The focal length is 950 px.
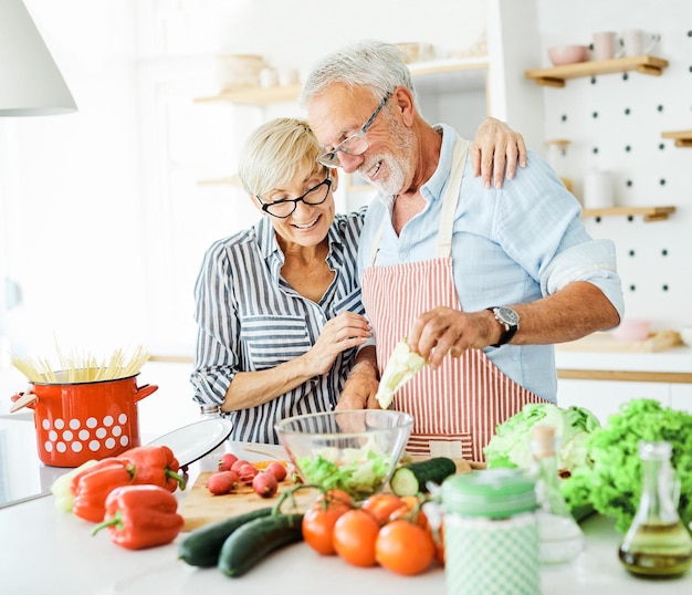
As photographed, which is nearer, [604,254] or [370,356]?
[604,254]

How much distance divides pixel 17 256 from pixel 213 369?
10.1 feet

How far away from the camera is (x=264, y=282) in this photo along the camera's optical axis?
2385 millimetres

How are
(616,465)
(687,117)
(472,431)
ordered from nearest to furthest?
(616,465) < (472,431) < (687,117)

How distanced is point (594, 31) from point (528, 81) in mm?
376

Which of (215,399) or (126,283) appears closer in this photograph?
(215,399)

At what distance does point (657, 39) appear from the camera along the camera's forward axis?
4125mm

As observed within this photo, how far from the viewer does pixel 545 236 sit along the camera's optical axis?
2.06 metres

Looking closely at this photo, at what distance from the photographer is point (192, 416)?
4.96 metres

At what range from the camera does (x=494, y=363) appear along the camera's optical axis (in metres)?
2.15

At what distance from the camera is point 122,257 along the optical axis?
5477mm

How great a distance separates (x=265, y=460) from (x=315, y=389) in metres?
0.42

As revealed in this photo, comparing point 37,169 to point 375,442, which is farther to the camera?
point 37,169

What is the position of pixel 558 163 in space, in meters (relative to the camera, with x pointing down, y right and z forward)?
(-0.63, 0.99, 4.42)

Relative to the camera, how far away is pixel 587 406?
12.5 feet

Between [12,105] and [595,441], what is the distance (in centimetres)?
148

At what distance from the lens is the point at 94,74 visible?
5.27 metres

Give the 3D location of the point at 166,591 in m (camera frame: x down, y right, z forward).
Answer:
(0.40, -0.25, 1.30)

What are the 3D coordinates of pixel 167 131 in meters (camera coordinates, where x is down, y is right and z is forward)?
(-0.98, -1.05, 5.57)

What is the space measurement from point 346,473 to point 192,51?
4402 mm

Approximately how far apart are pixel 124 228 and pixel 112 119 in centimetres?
62

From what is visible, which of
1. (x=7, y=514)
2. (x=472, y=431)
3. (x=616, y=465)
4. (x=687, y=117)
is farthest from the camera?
(x=687, y=117)

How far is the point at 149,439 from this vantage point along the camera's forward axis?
96.3 inches
